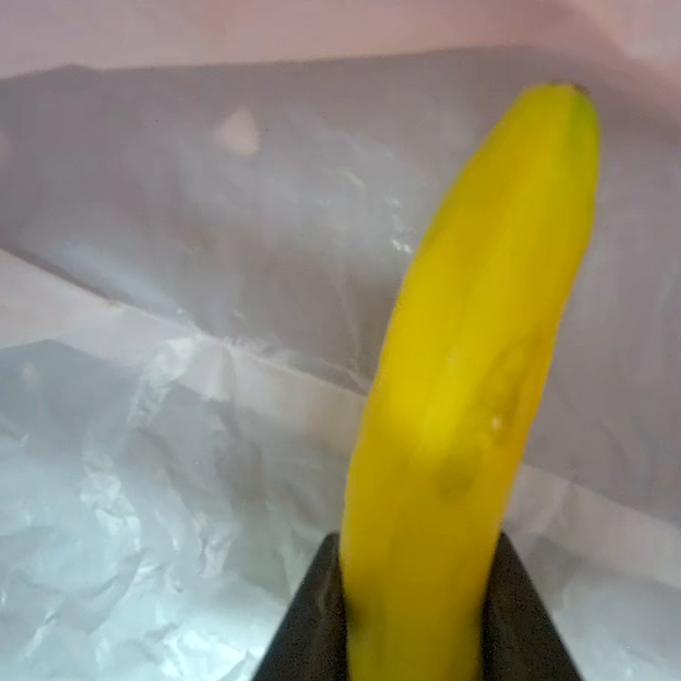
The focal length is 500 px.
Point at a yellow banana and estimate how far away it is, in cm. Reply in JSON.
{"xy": [428, 413], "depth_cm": 7.2}
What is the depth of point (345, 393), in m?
0.108
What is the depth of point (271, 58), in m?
0.101
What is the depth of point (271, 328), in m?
0.106
